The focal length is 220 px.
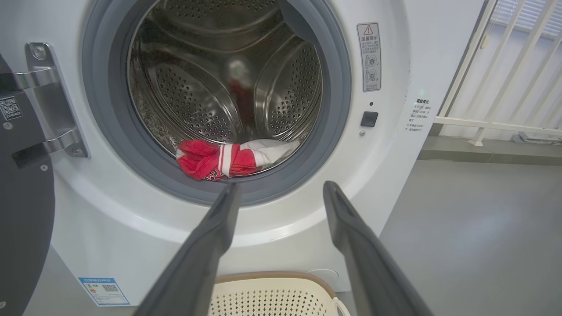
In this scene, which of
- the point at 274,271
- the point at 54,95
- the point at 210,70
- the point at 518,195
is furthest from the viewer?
the point at 518,195

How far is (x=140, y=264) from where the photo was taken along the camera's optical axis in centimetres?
38.7

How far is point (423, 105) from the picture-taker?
11.58 inches

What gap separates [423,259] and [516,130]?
1.421 m

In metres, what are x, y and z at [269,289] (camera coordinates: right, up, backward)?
(-0.028, -0.259, -0.455)

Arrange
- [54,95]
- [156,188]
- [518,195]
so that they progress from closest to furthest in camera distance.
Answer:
[54,95] < [156,188] < [518,195]

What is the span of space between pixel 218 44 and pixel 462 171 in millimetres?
1463

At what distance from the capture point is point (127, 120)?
301 millimetres

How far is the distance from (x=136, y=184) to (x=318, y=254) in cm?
35.4

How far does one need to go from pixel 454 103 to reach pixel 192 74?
1.567 meters

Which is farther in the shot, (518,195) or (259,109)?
(518,195)

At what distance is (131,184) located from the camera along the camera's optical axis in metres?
0.320

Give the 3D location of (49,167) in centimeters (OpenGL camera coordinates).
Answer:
(-27.8, 0.2, -23.9)

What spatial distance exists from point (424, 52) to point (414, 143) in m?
0.128

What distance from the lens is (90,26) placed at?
212 millimetres

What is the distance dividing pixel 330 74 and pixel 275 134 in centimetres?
41.1

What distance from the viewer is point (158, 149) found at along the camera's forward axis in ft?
1.187

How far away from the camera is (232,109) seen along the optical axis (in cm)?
62.5

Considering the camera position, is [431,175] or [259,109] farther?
[431,175]

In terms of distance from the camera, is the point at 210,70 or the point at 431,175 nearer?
the point at 210,70

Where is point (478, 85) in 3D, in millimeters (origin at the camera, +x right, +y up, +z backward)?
(1222, 526, -1275)

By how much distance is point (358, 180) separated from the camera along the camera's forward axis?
358mm

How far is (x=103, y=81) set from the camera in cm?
24.3
